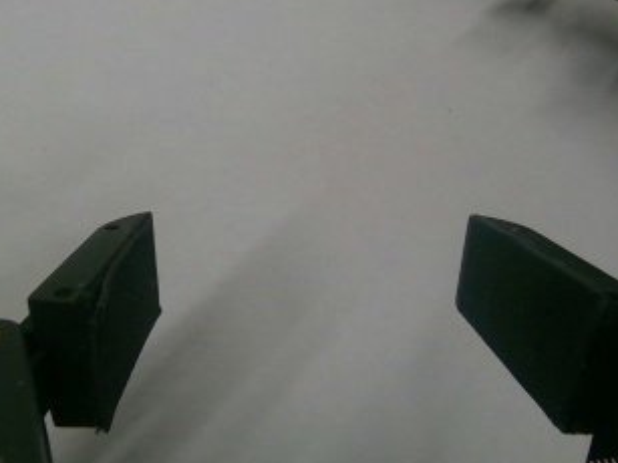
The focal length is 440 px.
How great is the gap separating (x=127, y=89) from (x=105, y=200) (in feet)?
0.182

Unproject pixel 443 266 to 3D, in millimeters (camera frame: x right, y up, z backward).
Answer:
(53, -14, -181)

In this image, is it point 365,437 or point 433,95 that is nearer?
point 365,437

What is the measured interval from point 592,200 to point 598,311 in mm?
194

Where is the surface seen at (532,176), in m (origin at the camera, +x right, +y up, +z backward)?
(0.111, 0.028, -0.231)

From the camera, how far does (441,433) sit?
5.72 inches

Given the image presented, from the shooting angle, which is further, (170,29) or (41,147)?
(170,29)

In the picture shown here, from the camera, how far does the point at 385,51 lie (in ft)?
0.811

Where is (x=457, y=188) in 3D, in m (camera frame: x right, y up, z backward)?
(0.067, 0.020, -0.209)

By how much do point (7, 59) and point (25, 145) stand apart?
45 millimetres

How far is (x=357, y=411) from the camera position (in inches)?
5.49

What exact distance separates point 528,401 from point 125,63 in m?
0.206

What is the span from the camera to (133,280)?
82 millimetres

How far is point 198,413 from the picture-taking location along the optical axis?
123 millimetres

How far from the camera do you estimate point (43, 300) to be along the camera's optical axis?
6.2 cm

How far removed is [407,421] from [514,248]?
0.080m

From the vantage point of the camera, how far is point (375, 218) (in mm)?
183

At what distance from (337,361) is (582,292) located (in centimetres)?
8.6

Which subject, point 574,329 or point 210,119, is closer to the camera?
point 574,329

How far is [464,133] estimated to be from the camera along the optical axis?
0.231 metres

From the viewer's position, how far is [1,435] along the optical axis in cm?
4.5

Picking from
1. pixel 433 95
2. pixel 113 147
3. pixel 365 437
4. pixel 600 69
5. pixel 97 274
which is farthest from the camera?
pixel 600 69

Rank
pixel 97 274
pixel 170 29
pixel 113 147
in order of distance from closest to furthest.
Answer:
pixel 97 274
pixel 113 147
pixel 170 29
